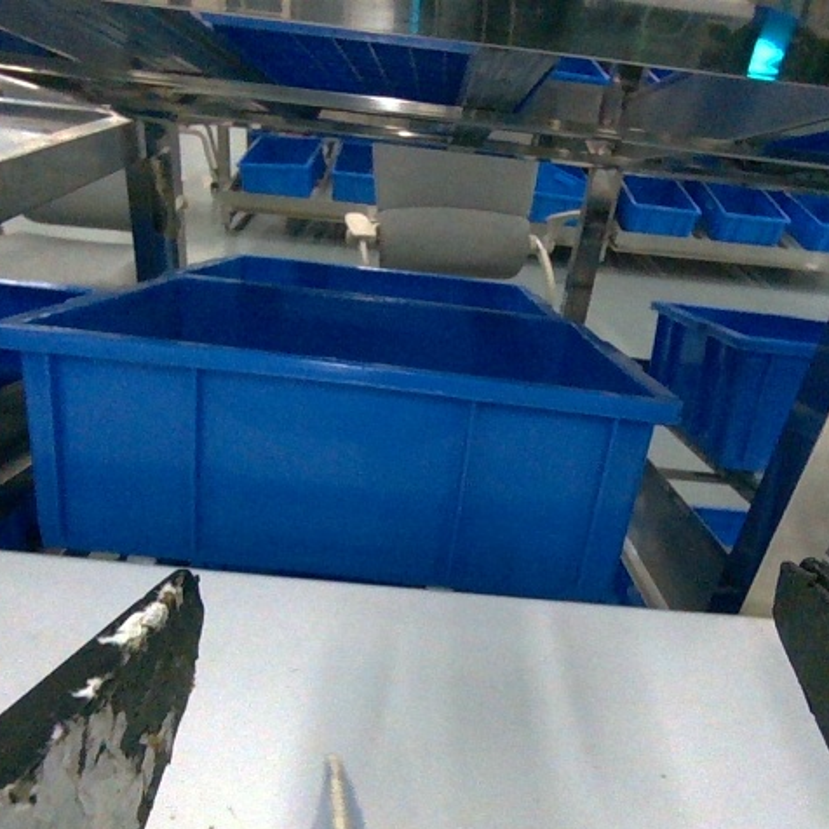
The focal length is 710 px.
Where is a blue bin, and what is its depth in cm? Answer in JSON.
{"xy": [375, 439], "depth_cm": 48.1}
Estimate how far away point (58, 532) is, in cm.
50.1
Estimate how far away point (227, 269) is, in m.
1.001
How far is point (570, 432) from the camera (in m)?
0.483
